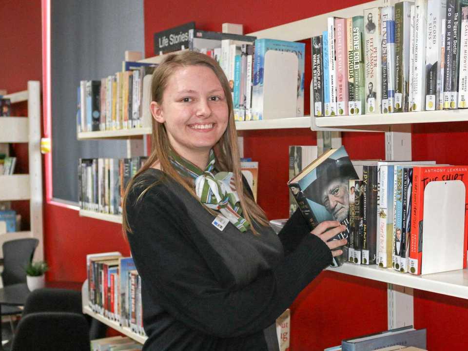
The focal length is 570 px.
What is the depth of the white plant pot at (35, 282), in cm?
393.6
